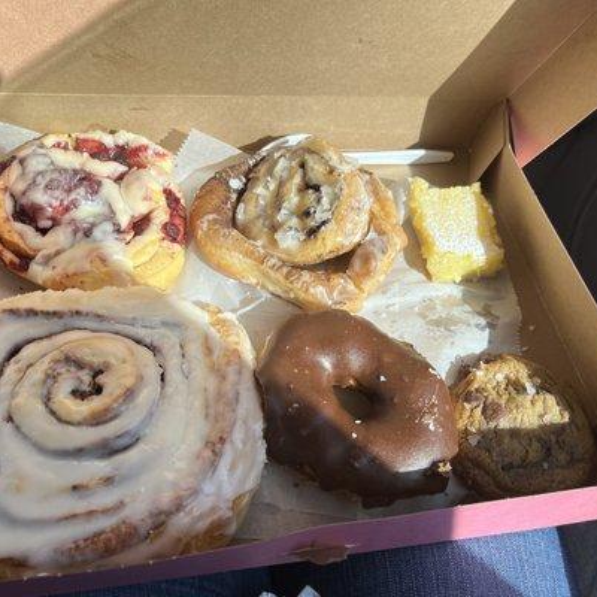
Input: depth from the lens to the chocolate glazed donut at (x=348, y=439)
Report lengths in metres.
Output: 0.489 metres
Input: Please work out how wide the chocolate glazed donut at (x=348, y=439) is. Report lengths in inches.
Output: 3.8 inches
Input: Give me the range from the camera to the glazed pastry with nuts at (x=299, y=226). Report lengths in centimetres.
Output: 54.9 centimetres
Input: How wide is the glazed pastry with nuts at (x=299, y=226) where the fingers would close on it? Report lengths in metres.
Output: 0.104 metres
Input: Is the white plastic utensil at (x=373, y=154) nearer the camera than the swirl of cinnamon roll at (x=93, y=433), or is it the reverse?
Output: the swirl of cinnamon roll
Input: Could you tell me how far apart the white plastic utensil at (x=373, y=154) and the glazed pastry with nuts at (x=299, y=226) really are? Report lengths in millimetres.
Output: 77 millimetres
